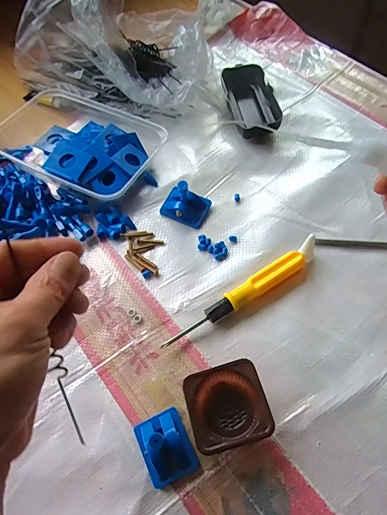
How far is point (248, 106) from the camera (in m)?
0.432
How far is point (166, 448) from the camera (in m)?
0.263
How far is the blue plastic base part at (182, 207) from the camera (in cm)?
38.2
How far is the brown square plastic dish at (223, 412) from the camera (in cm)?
27.7
